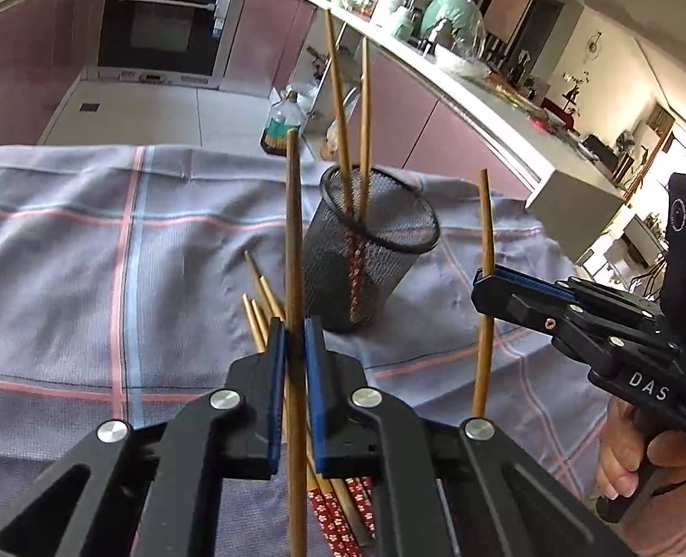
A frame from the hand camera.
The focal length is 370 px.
The distance from the camera to the point at x=511, y=117 is 828 mm.
Going straight from the point at x=570, y=33 to the point at x=217, y=12 covers 4302 mm.
Measured point to point, the point at x=235, y=410 and the point at x=179, y=431 are 14 mm apart.
